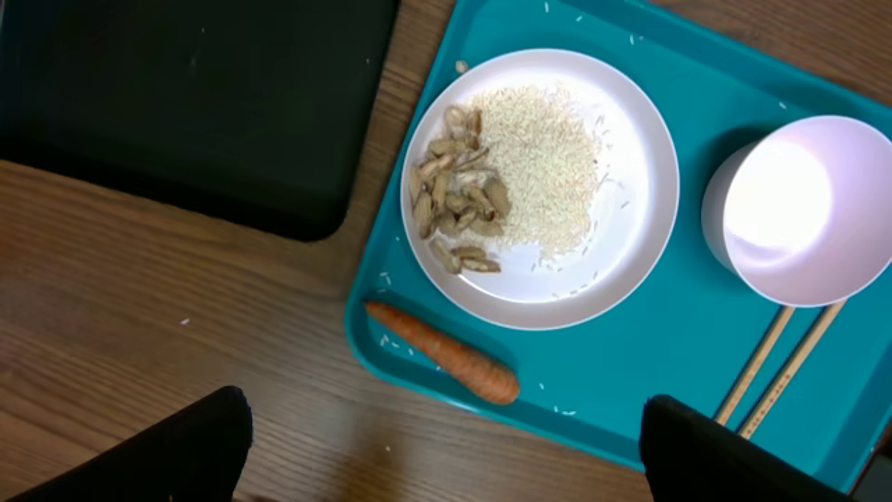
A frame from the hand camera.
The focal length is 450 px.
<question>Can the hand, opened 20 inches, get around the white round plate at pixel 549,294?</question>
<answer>yes</answer>
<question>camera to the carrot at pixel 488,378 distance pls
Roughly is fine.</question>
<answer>about 32 centimetres</answer>
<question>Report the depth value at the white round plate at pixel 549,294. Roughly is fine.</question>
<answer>about 33 centimetres</answer>
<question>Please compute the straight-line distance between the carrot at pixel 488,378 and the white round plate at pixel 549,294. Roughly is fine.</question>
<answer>about 7 centimetres</answer>
